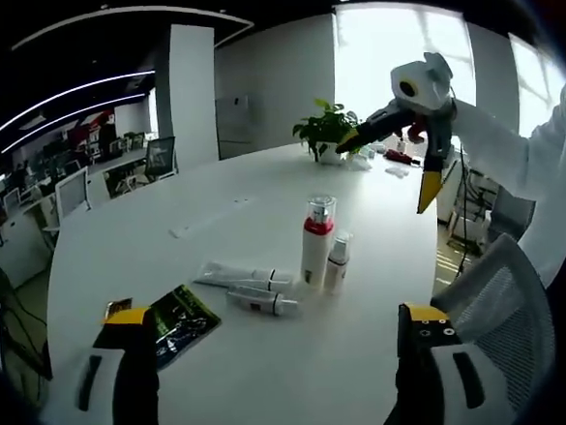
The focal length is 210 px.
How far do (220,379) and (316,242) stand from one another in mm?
243

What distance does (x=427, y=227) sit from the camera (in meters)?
0.508

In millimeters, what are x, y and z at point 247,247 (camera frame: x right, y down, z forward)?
(-81, 79, 455)

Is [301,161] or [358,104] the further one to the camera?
[358,104]

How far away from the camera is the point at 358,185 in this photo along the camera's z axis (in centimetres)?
81.2

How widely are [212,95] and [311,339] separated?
10.703 feet

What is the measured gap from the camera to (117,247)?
1.411ft

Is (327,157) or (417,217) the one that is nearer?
(417,217)

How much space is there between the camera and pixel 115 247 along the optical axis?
1.412ft

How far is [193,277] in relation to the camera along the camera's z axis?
0.365m

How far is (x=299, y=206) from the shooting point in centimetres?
63.3

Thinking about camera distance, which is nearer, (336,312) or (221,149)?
(336,312)

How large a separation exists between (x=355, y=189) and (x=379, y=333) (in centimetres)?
60.6

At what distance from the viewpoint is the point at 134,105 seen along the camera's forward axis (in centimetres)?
435.1

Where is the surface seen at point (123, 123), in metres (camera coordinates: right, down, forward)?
(-4.708, -2.670, 4.246)

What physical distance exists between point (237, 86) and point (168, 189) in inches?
123.49

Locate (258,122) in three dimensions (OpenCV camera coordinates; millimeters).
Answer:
(-392, -1482, 3127)

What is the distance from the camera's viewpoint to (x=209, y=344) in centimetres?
24.2

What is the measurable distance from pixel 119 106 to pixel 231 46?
13.289ft

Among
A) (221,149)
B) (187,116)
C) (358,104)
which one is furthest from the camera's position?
(221,149)

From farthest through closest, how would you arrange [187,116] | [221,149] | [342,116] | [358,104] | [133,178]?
[221,149] > [187,116] > [358,104] > [133,178] > [342,116]

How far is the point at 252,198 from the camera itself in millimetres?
688

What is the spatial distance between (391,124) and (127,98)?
22.863 feet
